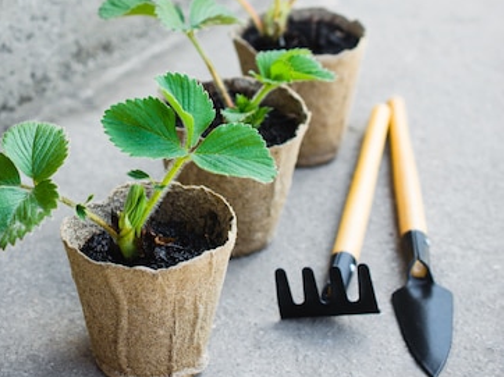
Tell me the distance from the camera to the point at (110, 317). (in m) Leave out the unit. 0.758
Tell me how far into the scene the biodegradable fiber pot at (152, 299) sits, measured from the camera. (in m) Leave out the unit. 0.747
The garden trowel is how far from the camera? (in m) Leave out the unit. 0.835
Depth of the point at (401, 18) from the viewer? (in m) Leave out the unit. 1.141
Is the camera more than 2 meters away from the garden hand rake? No
